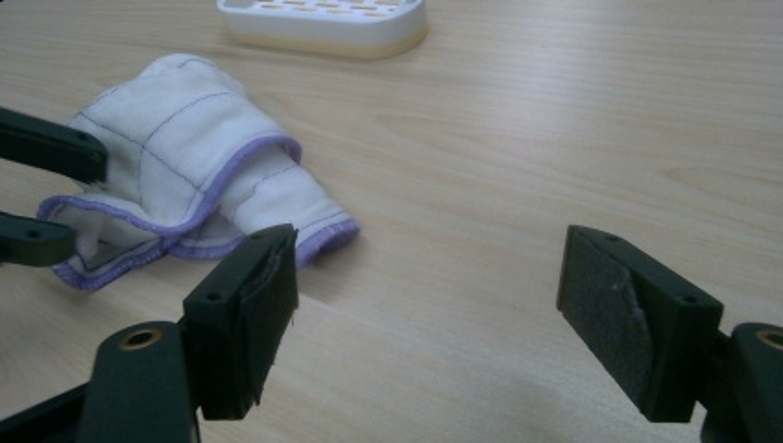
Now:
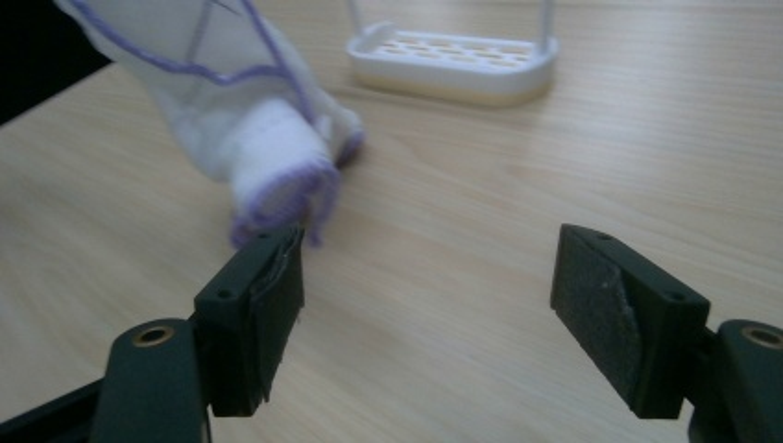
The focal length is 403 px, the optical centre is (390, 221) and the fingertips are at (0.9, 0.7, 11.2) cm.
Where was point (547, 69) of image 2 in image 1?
[418, 18]
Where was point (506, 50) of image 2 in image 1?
[381, 2]
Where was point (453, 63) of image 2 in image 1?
[326, 15]
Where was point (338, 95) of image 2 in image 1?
[213, 54]
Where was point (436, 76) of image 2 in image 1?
[310, 30]
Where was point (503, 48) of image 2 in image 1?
[378, 1]
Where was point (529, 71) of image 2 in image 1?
[399, 19]
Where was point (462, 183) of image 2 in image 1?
[333, 136]
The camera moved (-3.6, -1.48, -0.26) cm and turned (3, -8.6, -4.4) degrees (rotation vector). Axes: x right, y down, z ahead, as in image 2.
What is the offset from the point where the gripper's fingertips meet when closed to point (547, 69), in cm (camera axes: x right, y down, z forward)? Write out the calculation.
In image 1: (418, 18)
Lens distortion: small
Corrected for the turn = (418, 18) rotated by (-3, 8.6, 4.4) degrees = (493, 44)
Parallax in x = 493 - 547 = -54 px
Pixels from centre = 493 - 390 = 103 px
Depth = (focal length * move right - pixels from centre * move ahead) / parallax = (403 * (-3.6) - 103 * (-0.26)) / (-54) = (-1450.8 - (-26.78)) / (-54) = -1424.02 / (-54) = 26.4 cm
Right of the camera = (x - centre x) * depth / focal length = (547 - 390) * 26.4 / 403 = 10.3 cm
Down from the camera = (y - centre y) * depth / focal length = (69 - 221) * 26.4 / 403 = -10.0 cm
Offset = (right, down, depth) - fingertips = (10.3, -10.0, 26.4) - (0.9, 0.7, 11.2) = (9.4, -10.7, 15.2) cm
Between the fingers? no
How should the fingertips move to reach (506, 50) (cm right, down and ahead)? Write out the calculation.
In image 1: (381, 2)
Lens distortion: small
Corrected for the turn = (381, 2) rotated by (-3, 8.6, 4.4) degrees = (457, 29)
Parallax in x = 457 - 506 = -49 px
Pixels from centre = 457 - 390 = 67 px
Depth = (focal length * move right - pixels from centre * move ahead) / parallax = (403 * (-3.6) - 67 * (-0.26)) / (-49) = (-1450.8 - (-17.42)) / (-49) = -1433.38 / (-49) = 29.3 cm
Right of the camera = (x - centre x) * depth / focal length = (506 - 390) * 29.3 / 403 = 8.4 cm
Down from the camera = (y - centre y) * depth / focal length = (50 - 221) * 29.3 / 403 = -12.4 cm
Offset = (right, down, depth) - fingertips = (8.4, -12.4, 29.3) - (0.9, 0.7, 11.2) = (7.5, -13.1, 18.1) cm
Between the fingers? no
